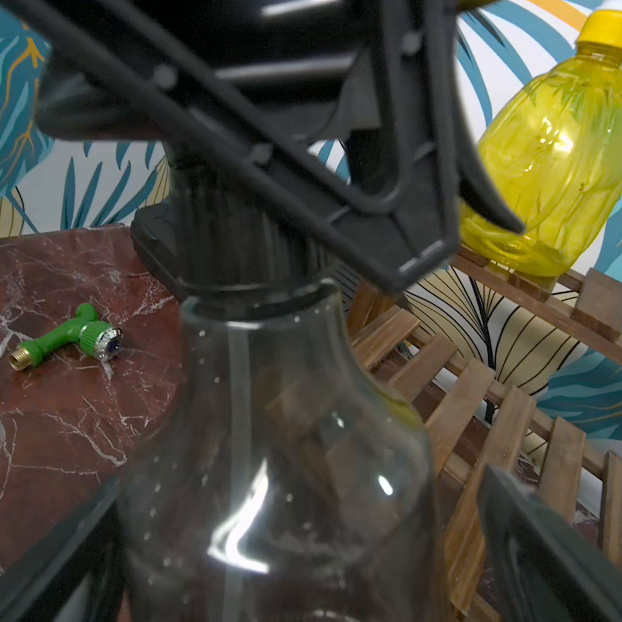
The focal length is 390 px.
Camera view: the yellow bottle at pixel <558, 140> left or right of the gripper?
right

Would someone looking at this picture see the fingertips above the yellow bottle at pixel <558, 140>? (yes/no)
no

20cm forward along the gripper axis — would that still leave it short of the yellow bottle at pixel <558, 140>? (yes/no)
no

